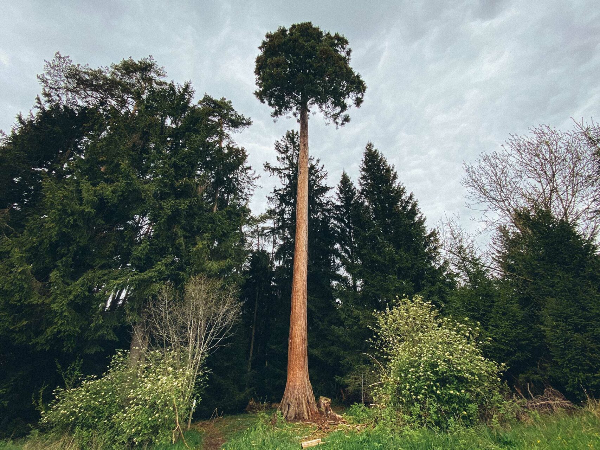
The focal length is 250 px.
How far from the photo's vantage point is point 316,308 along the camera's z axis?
44.0 feet

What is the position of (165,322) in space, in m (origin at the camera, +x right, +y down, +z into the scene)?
(-4.75, 3.43, 8.84)

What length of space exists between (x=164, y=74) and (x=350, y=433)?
1820cm

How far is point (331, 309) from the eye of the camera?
1371cm

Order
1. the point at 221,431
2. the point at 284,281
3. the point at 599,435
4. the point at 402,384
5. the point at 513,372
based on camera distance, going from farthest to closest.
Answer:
1. the point at 284,281
2. the point at 221,431
3. the point at 513,372
4. the point at 402,384
5. the point at 599,435

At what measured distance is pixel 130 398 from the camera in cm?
637

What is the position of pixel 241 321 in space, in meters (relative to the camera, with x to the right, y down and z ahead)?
(-2.89, 4.76, 12.40)

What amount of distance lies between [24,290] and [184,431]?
6.16 meters

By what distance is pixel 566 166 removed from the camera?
9.52m

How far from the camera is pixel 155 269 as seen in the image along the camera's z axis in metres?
9.12

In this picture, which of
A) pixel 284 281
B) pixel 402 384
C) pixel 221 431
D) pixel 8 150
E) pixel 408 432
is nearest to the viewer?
pixel 408 432

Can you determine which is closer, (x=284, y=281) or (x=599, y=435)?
(x=599, y=435)

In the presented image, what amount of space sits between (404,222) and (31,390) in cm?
1486

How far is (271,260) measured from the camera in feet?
54.6

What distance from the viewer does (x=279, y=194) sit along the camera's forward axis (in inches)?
629

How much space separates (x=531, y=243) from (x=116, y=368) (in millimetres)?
12301

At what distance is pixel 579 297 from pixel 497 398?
10.1 feet

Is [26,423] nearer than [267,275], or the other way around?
[26,423]

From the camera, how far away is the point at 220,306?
925 cm

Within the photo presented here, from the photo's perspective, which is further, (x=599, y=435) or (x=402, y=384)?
(x=402, y=384)

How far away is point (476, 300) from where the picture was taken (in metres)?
7.34

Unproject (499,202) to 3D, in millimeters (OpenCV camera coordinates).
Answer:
(8518, -967, 10727)

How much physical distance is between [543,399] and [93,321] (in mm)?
12145
